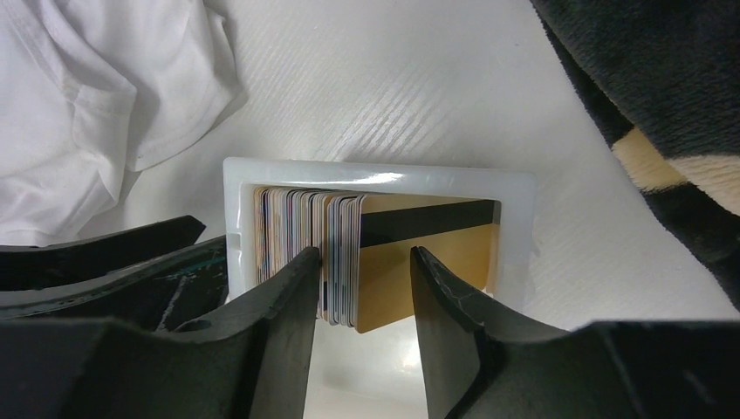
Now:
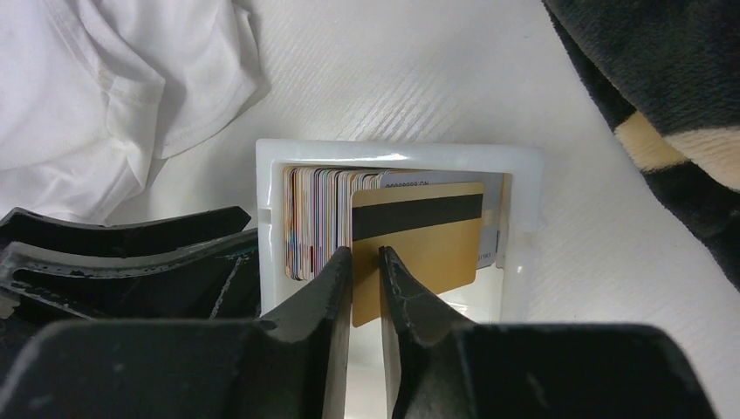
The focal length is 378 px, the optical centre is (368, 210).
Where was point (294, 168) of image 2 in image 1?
[266, 188]
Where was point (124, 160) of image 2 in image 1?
[95, 172]
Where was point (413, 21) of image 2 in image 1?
[397, 27]
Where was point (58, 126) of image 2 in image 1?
[22, 137]
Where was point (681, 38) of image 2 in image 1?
[688, 54]
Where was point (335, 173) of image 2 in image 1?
[310, 195]
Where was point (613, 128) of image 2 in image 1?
[610, 144]
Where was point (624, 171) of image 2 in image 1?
[622, 190]
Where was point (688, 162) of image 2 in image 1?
[692, 185]
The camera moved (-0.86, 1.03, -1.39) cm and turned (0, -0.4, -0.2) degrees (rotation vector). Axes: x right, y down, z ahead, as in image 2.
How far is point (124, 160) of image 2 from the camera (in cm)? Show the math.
In image 1: (95, 172)
Lens distortion: small
Corrected for the turn = (95, 172) rotated by (0, 0.4, 0.2) degrees = (99, 171)
Parallax in x = 99 - 124 = -25 px
Pixels from centre = 99 - 368 = -269 px
Depth = (focal length * move right - pixels from centre * move ahead) / parallax = (378 * (-0.86) - (-269) * (-1.39)) / (-25) = (-325.08 - 373.91) / (-25) = -698.99 / (-25) = 28.0 cm
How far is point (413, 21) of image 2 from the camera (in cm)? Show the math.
In image 1: (397, 27)
Lens distortion: small
Corrected for the turn = (397, 27) rotated by (0, 0.4, 0.2) degrees = (400, 27)
Parallax in x = 400 - 413 = -13 px
Pixels from centre = 400 - 368 = 32 px
Depth = (focal length * move right - pixels from centre * move ahead) / parallax = (378 * (-0.86) - 32 * (-1.39)) / (-13) = (-325.08 - (-44.48)) / (-13) = -280.6 / (-13) = 21.6 cm
